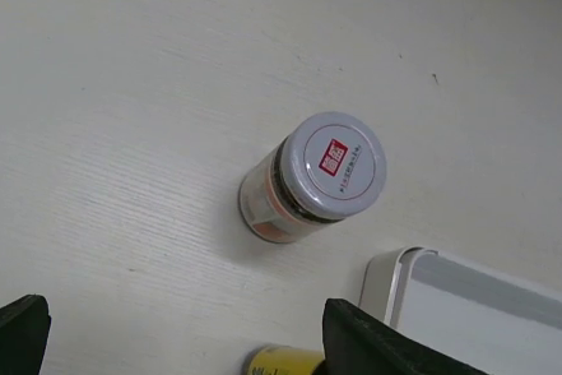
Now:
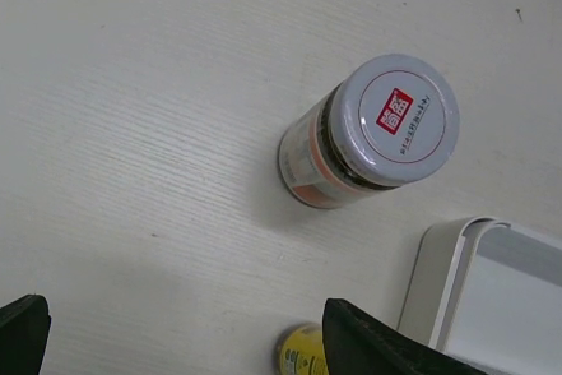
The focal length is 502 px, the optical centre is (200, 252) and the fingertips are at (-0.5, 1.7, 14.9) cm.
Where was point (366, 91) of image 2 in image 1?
[309, 141]
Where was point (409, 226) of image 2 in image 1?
[355, 257]
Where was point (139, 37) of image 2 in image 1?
[115, 98]
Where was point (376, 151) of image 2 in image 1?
[320, 190]
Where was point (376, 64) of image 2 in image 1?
[316, 119]
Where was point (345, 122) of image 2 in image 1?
[293, 167]
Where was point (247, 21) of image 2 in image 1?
[208, 83]
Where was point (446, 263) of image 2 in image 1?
[387, 287]
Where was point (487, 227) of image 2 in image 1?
[418, 254]
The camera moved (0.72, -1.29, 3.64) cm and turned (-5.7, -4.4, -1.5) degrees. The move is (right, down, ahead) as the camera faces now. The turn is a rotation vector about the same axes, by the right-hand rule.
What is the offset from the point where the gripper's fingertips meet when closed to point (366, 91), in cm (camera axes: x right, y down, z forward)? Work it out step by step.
Same point in image 1: (309, 141)
Lens distortion: small
Corrected for the turn = (309, 141) rotated by (5.7, 4.4, 1.5) degrees = (358, 88)
Shift in x = 358 - 366 = -8 px, too small to triangulate
Depth ~ 22.8 cm
Right of the camera = (x - centre x) * depth / focal length = (366 - 200) * 22.8 / 502 = 7.5 cm
Down from the camera = (y - centre y) * depth / focal length = (91 - 252) * 22.8 / 502 = -7.3 cm
From the fingertips = (right, down, depth) - fingertips = (7.5, -7.3, 22.8) - (-0.5, 1.7, 14.9) = (8.0, -9.0, 7.9) cm
Would closing now pinch that exact spot? no
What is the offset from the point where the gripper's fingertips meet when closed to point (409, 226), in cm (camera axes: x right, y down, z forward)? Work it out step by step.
Same point in image 1: (355, 257)
Lens distortion: small
Corrected for the turn = (355, 257) rotated by (5.7, 4.4, 1.5) degrees = (399, 211)
Shift in y = 211 - 226 = -15 px
Pixels from centre = 211 - 252 = -41 px
Depth = (focal length * move down - pixels from centre * move ahead) / shift = (502 * (-1.29) - (-41) * 3.64) / (-15) = (-647.58 - (-149.24)) / (-15) = -498.34 / (-15) = 33.2 cm
Right of the camera = (x - centre x) * depth / focal length = (409 - 200) * 33.2 / 502 = 13.8 cm
Down from the camera = (y - centre y) * depth / focal length = (226 - 252) * 33.2 / 502 = -1.7 cm
From the fingertips = (right, down, depth) - fingertips = (13.8, -1.7, 33.2) - (-0.5, 1.7, 14.9) = (14.3, -3.4, 18.3) cm
Would closing now pinch that exact spot? no
